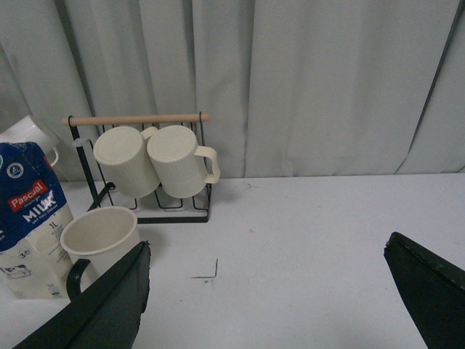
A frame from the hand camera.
State the lateral offset of the milk at <31, 218> with respect to the gripper tips. Report lengths in cm.
=> left: 23.9 cm
Is the cup at <102, 238> right of the gripper or left of it?
=> left
Quick check: fingertips to the milk at <31, 218>, along the approach axis, how far in cm?
=> 18.4 cm
Determine the axial distance between the fingertips and the cup at <102, 238>. Report lengths in cm.
=> 24.4 cm
